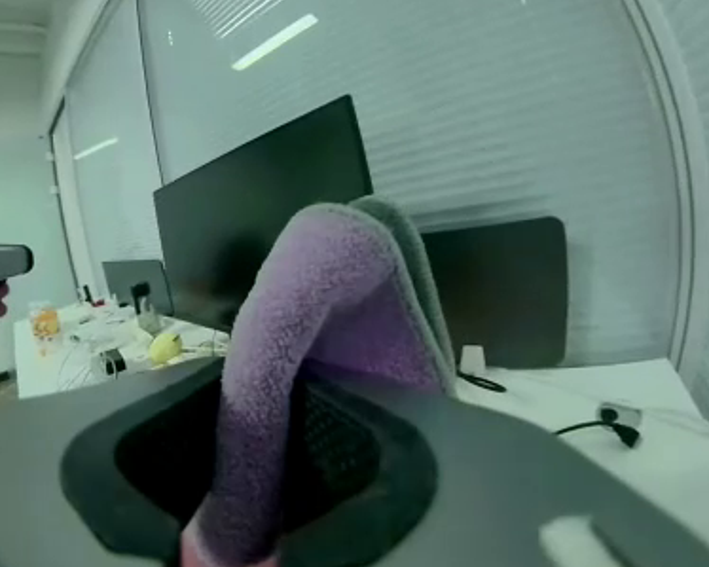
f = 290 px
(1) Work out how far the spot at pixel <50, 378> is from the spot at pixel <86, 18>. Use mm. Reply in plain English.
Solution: The actual distance between the spot at pixel <50, 378> and the spot at pixel <86, 18> is close to 2054mm.
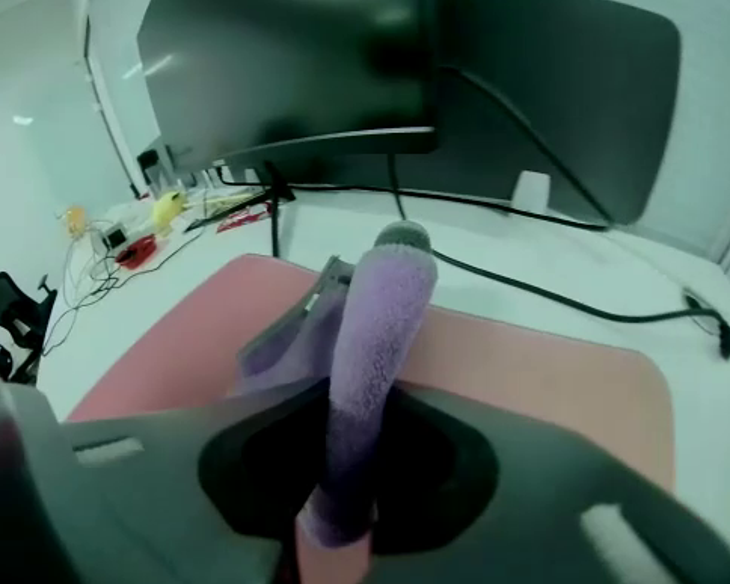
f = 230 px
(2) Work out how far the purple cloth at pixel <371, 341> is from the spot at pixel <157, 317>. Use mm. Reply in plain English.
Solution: The actual distance between the purple cloth at pixel <371, 341> and the spot at pixel <157, 317> is close to 301mm.
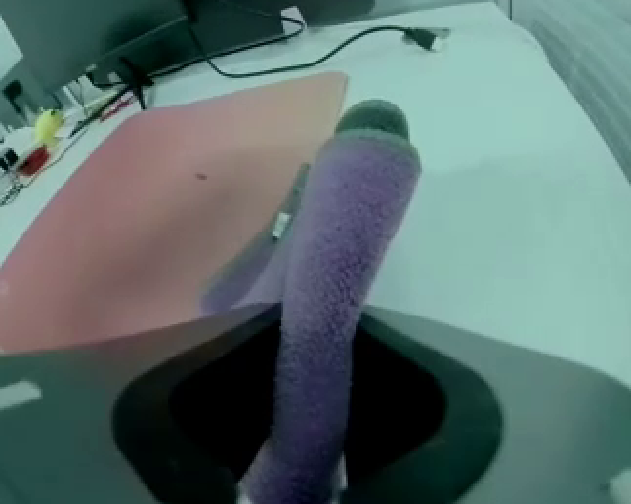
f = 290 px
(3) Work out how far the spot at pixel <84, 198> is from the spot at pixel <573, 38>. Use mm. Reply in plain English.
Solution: The actual distance between the spot at pixel <84, 198> and the spot at pixel <573, 38> is close to 688mm.
